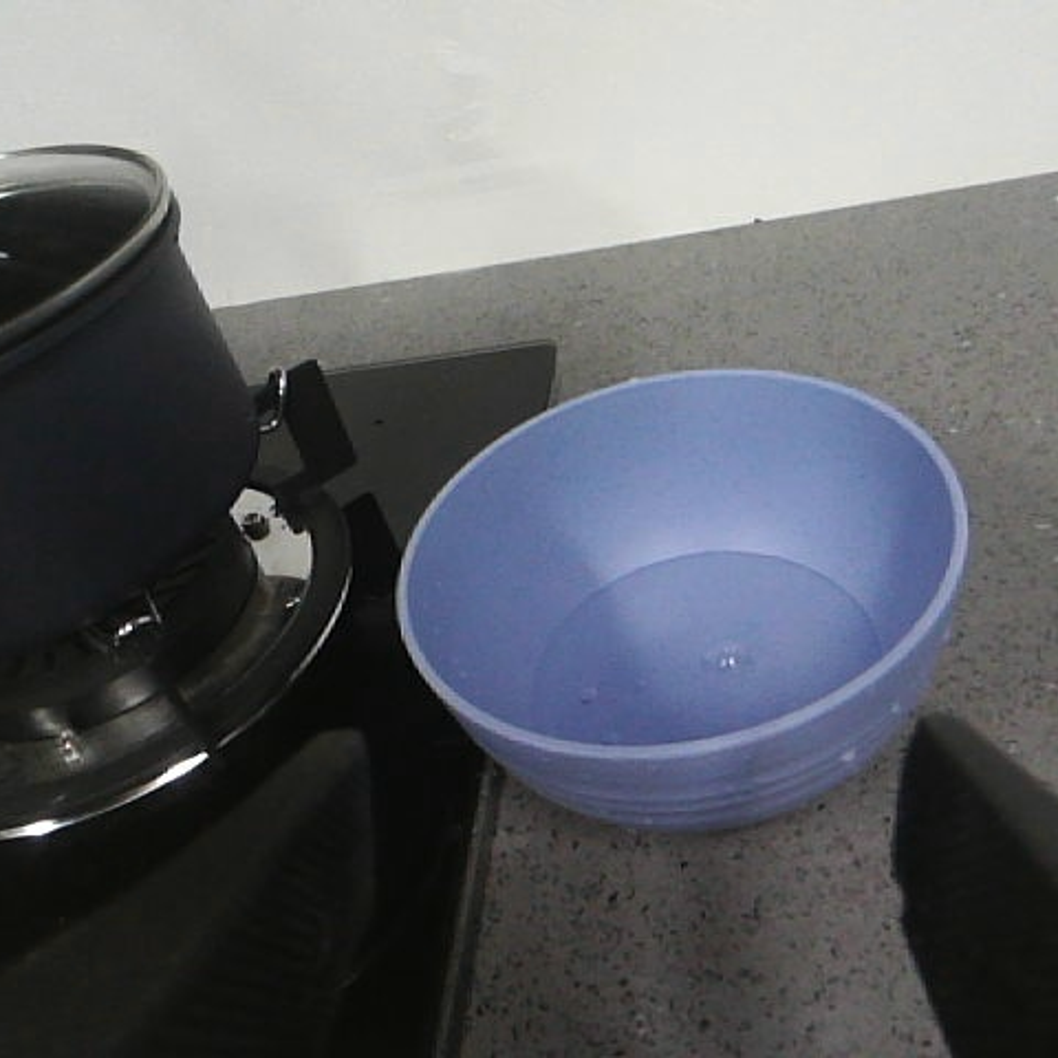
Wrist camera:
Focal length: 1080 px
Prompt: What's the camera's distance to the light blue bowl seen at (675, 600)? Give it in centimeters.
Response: Around 35.2 cm.

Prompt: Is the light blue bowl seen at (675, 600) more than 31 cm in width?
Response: No.

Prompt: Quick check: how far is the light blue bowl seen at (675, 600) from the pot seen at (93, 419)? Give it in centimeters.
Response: approx 17.6 cm

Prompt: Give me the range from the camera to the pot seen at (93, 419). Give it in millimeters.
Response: Estimated at 282 mm.

